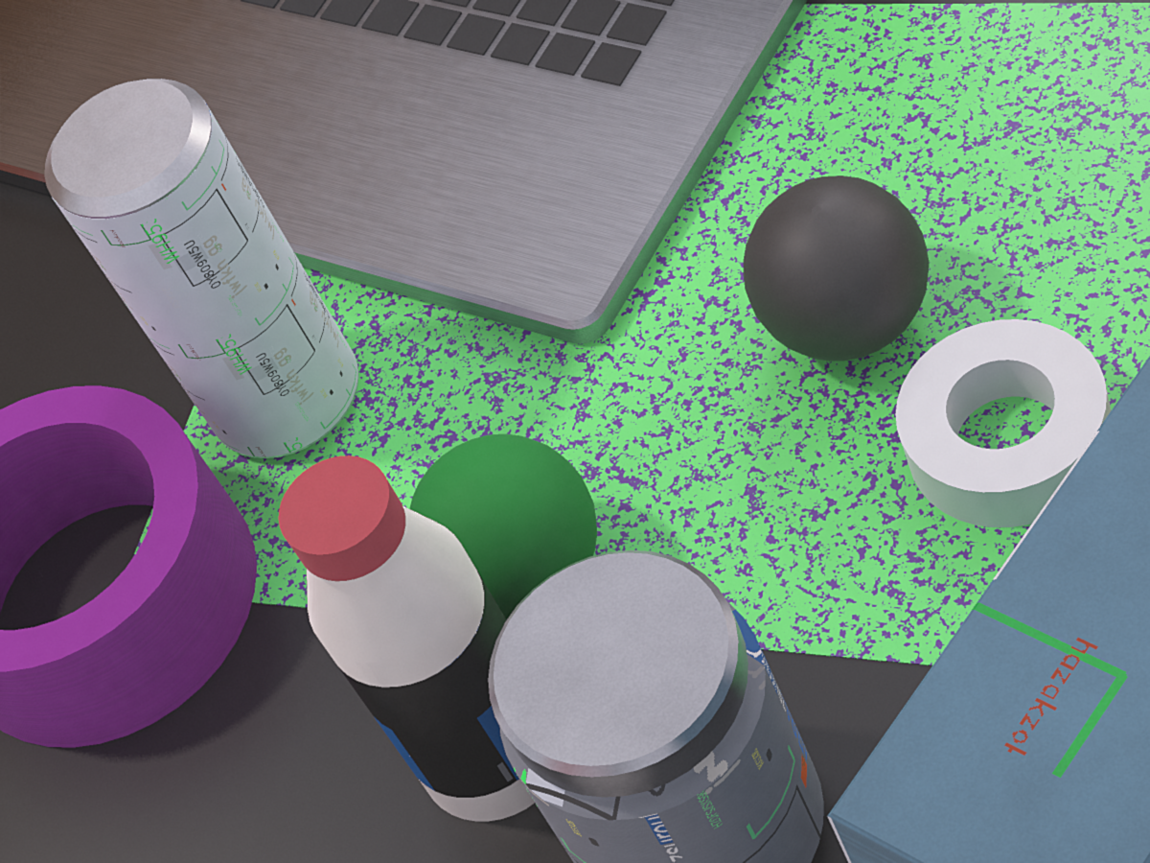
### depth of the bottle seen at column 405, row 630
(A) 224 centimetres (B) 409 centimetres (C) 68 centimetres (D) 123 centimetres
C

### How much distance separates the camera from the ball seen at column 510, row 511?
(A) 75 centimetres (B) 148 centimetres
A

### From where this photo was taken, how far away is the can seen at column 202, row 266?
(A) 78 centimetres (B) 608 centimetres (C) 154 centimetres (D) 306 centimetres
A

### how far away is the point at column 542, row 243 from the camera in this shot
(A) 149 centimetres (B) 86 centimetres
B

### How far away from the viewer does the point at column 423, row 169 sit?
(A) 54 centimetres (B) 90 centimetres
B

### If you measured straight from the bottle seen at column 405, row 630 to the ball seen at column 510, row 511 with a ruler, what would you get?
(A) 17 centimetres (B) 4 centimetres (C) 8 centimetres
C

### What depth does the camera see the point at column 635, row 24 at?
(A) 90 centimetres (B) 46 centimetres
A

### If I'm looking through this camera, how far away is the point at column 554, row 113?
(A) 89 centimetres (B) 270 centimetres (C) 155 centimetres (D) 469 centimetres
A

